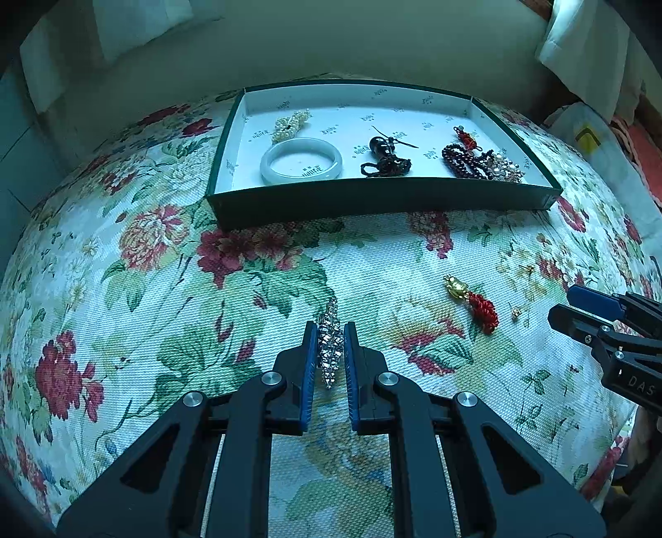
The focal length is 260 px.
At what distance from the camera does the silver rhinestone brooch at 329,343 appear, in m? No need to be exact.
0.12 m
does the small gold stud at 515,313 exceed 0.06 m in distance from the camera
yes
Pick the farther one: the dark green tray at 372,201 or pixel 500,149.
pixel 500,149
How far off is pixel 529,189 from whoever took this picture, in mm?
171 mm
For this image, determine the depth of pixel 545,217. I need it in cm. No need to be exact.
20 cm
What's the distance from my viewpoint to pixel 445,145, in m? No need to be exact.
0.25 m
